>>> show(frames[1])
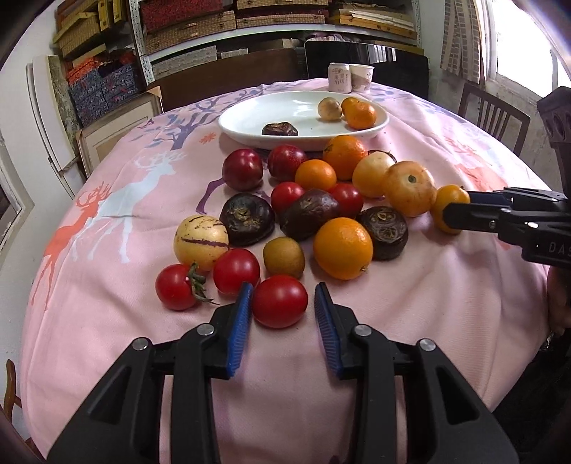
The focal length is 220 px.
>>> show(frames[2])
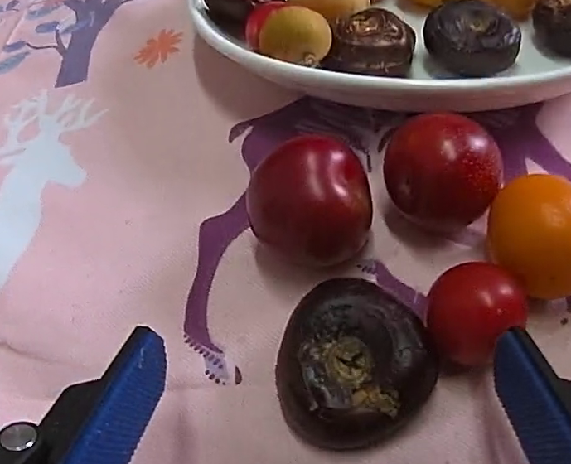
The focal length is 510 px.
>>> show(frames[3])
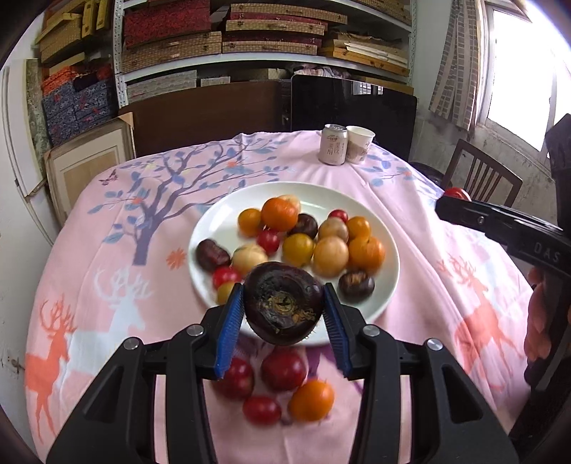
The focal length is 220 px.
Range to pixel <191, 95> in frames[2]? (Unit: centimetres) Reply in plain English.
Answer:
I'd estimate 24.5 cm.
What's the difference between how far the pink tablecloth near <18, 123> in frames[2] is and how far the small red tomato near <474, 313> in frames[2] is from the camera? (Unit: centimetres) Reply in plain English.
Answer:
Looks like 14.2 cm.
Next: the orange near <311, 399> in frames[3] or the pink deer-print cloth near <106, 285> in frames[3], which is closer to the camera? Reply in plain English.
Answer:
The orange sits closer.
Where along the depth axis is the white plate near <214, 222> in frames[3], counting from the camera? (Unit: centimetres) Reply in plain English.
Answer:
The white plate near <214, 222> in frames[3] sits about 28.4 cm away.
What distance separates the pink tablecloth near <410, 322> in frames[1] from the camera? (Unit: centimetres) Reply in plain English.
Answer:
It's roughly 10.3 cm from the lens.
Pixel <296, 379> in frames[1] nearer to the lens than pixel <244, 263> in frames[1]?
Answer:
yes
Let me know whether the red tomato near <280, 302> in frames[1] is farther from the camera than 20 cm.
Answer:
no
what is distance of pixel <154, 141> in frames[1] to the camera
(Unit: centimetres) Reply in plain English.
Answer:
Pixel <154, 141> in frames[1] sits about 37.8 cm away.
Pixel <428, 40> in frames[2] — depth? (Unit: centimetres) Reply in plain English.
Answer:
I'd estimate 20.0 cm.
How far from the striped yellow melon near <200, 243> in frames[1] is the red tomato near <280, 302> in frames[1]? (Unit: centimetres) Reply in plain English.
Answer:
Looks like 6.2 cm.
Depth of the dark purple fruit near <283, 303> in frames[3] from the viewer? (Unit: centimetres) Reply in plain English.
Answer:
Roughly 10.5 cm.
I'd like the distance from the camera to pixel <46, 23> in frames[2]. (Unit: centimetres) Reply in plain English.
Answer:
Roughly 36.6 cm.
